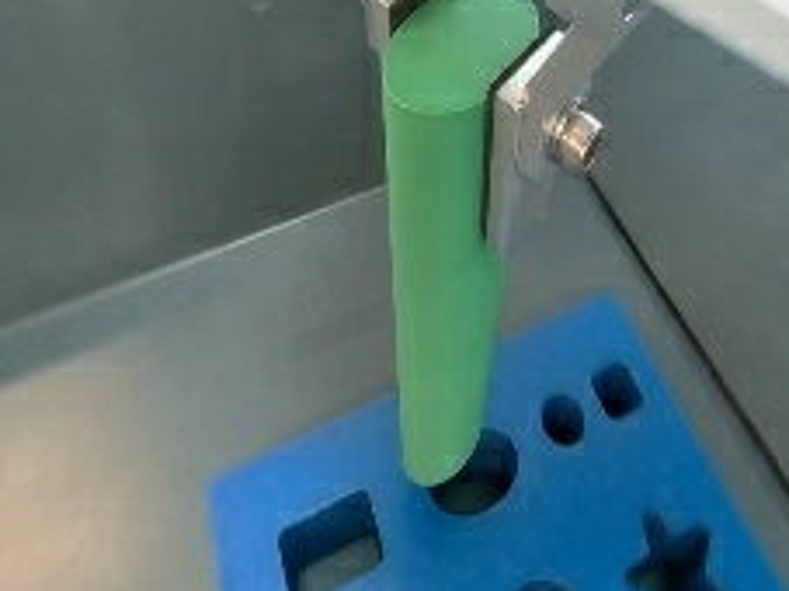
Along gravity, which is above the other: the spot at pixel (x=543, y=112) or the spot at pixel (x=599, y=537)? spot at pixel (x=543, y=112)
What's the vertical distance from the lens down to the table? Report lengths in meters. 0.298
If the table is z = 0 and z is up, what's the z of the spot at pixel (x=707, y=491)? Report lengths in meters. 0.050
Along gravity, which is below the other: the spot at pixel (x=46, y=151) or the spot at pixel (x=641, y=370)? spot at pixel (x=641, y=370)
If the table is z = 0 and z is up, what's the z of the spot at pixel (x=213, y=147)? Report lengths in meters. 0.055
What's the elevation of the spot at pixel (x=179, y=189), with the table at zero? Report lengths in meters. 0.040
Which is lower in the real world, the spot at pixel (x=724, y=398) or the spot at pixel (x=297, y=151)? spot at pixel (x=724, y=398)
